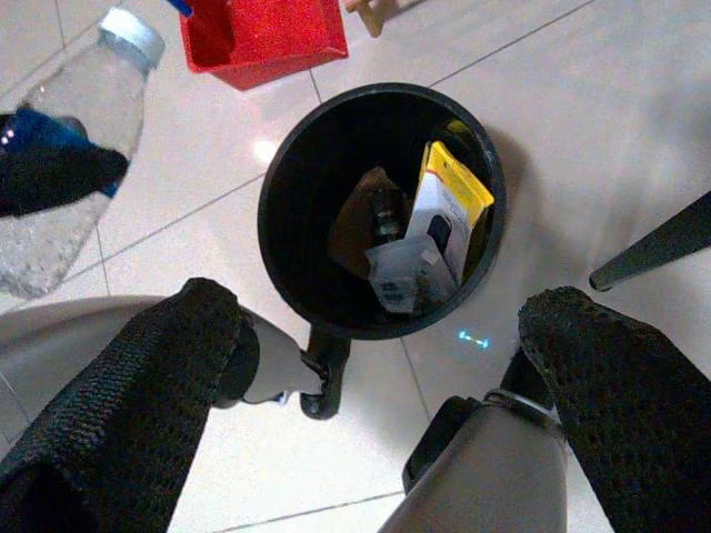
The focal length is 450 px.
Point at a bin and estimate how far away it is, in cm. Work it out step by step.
Location: (381, 116)
Opposite edges: (259, 211), (503, 211)
Size in the image = 503 - 259 = 244 px
True size: about 25.8 cm
Distance = focal length * true size / size in the image = 450 * 25.8 / 244 = 47.6 cm
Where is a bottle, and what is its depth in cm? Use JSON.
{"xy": [90, 102], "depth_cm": 22.7}
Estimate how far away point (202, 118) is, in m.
0.80
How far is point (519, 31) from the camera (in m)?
0.61
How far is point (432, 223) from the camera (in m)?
0.54
